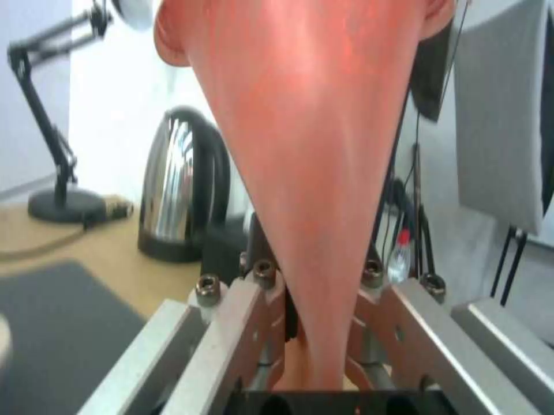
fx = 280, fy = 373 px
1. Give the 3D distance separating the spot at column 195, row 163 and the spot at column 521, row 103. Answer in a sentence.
Measured in 3D, the distance from the spot at column 195, row 163 to the spot at column 521, row 103 is 47.4 inches.
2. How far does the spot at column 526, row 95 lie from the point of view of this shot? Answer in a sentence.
From the look of it, the spot at column 526, row 95 is 39.8 inches from the camera.
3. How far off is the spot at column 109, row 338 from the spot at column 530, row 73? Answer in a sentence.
A string stretched from the spot at column 530, row 73 to the spot at column 109, row 338 would measure 53.4 inches.
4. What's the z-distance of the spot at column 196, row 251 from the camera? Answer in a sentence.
Along the camera's viewing axis, the spot at column 196, row 251 is 23.1 inches out.
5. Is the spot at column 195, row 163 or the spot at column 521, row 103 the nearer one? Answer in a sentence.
Between the spot at column 195, row 163 and the spot at column 521, row 103, the one that comes first in depth is the spot at column 195, row 163.
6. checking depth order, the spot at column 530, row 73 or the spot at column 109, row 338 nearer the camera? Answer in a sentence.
The nearer to the camera, of the spot at column 530, row 73 and the spot at column 109, row 338, is the spot at column 109, row 338.
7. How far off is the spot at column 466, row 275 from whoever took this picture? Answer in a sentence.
The spot at column 466, row 275 has a depth from the camera of 84.1 inches.
